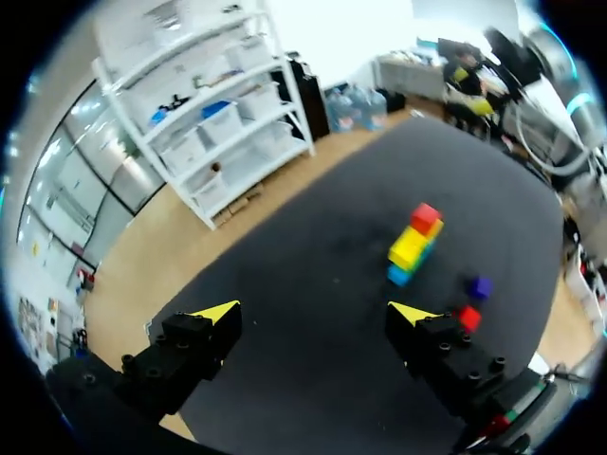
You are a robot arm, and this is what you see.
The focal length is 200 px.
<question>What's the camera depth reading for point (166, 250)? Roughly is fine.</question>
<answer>1.5 m.</answer>
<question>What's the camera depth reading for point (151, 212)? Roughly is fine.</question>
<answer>2.0 m.</answer>
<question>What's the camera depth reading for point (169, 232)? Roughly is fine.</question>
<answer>1.6 m.</answer>
